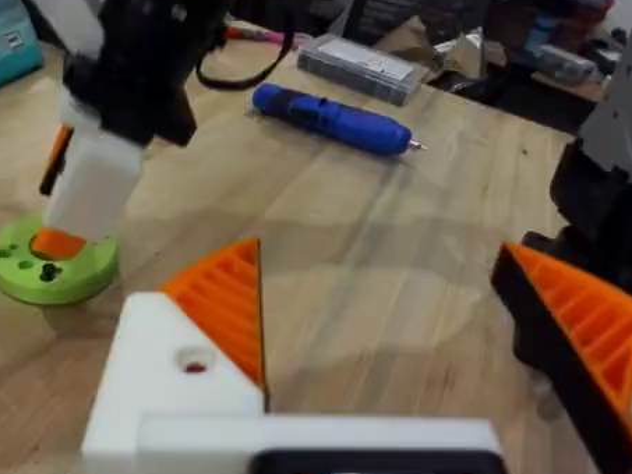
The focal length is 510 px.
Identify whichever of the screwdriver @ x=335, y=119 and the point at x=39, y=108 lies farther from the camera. the screwdriver @ x=335, y=119
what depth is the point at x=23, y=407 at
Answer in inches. 11in
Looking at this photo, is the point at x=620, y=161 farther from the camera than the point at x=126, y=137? yep
